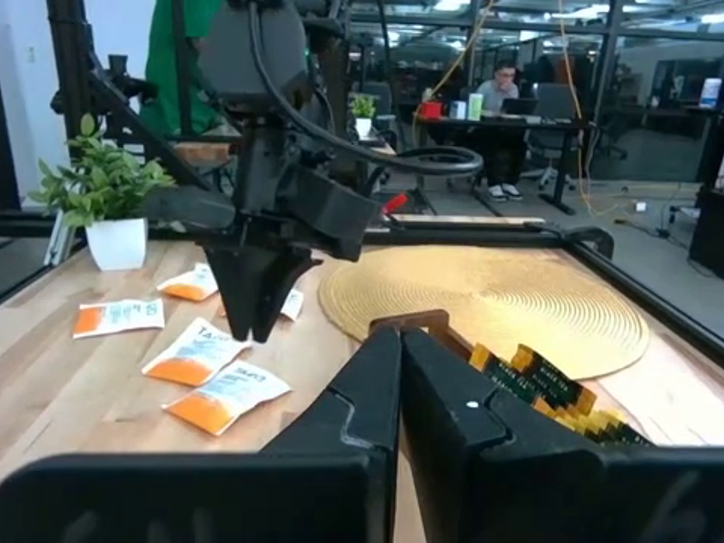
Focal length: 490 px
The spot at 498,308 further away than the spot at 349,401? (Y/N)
Y

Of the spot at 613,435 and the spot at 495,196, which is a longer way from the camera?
spot at 495,196

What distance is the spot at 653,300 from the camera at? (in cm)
54.5

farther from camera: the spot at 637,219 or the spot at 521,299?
spot at 637,219

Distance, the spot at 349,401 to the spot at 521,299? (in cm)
53.2

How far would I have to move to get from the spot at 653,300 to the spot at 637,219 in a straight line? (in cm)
389.1

